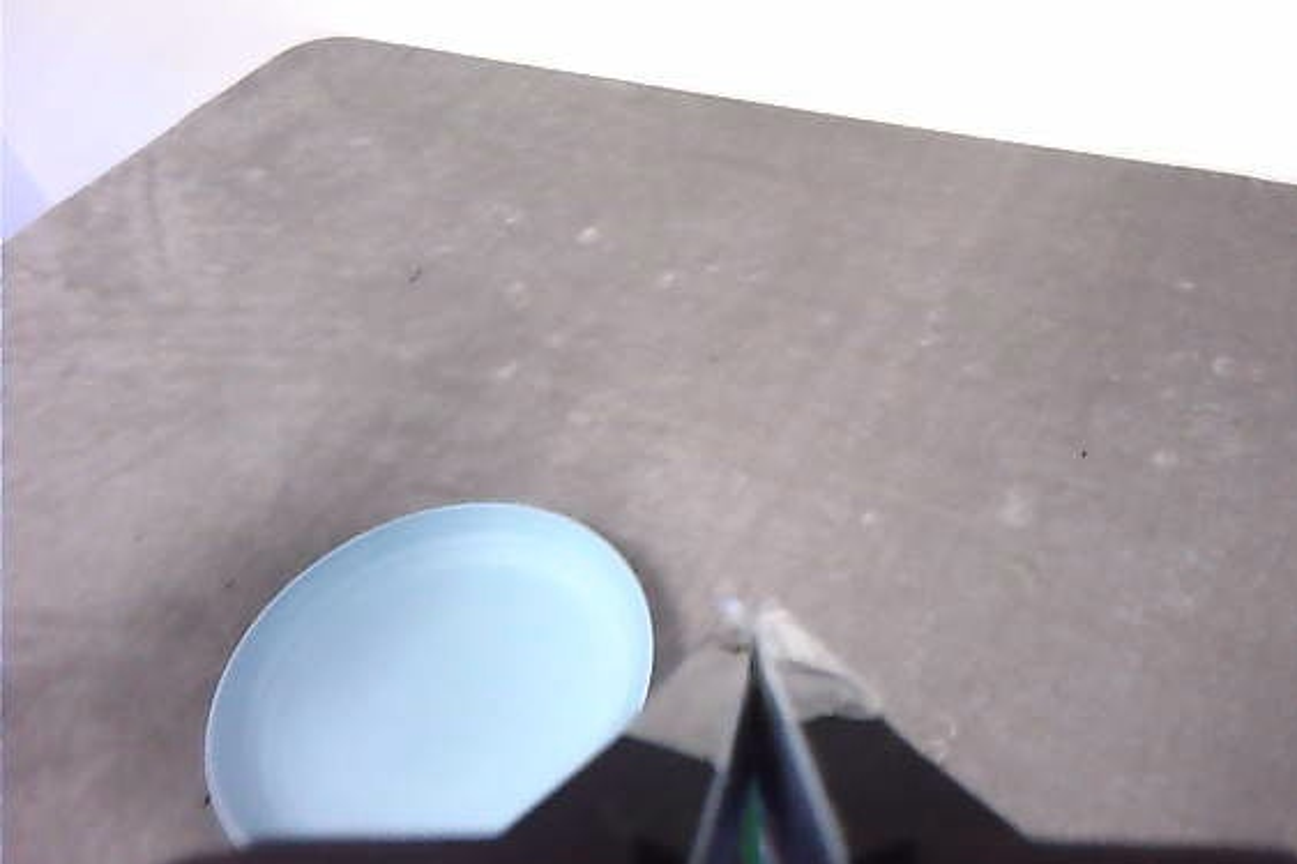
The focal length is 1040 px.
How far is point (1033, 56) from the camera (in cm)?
71.8
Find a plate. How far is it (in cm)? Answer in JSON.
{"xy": [429, 671], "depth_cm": 49.2}
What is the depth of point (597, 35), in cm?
85.7
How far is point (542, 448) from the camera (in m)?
0.59
